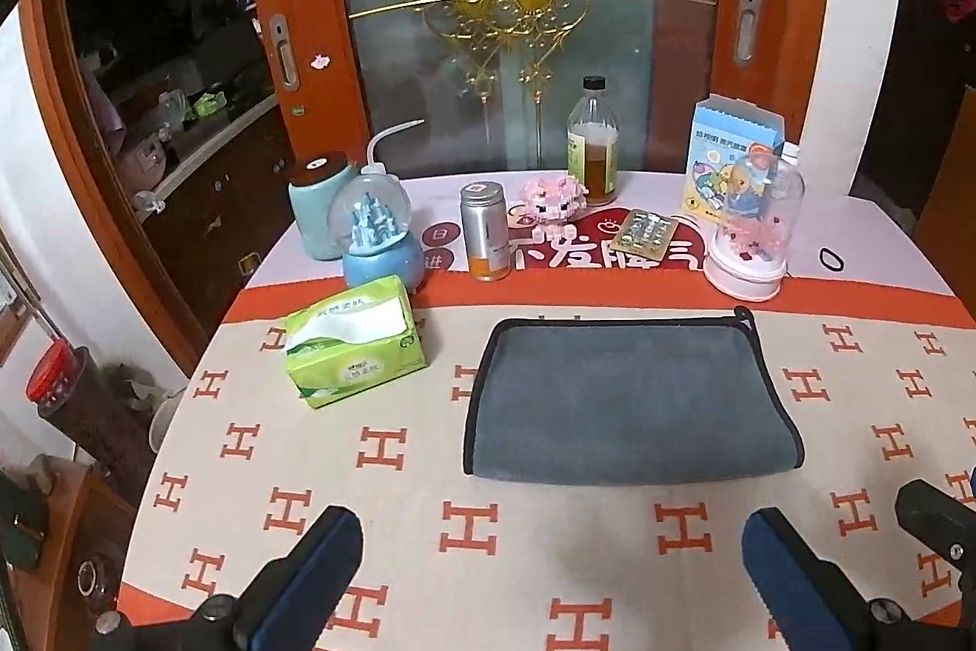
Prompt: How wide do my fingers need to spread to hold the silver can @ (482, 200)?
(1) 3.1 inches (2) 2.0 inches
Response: 2

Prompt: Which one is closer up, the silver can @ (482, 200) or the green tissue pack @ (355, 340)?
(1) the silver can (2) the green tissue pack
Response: 2

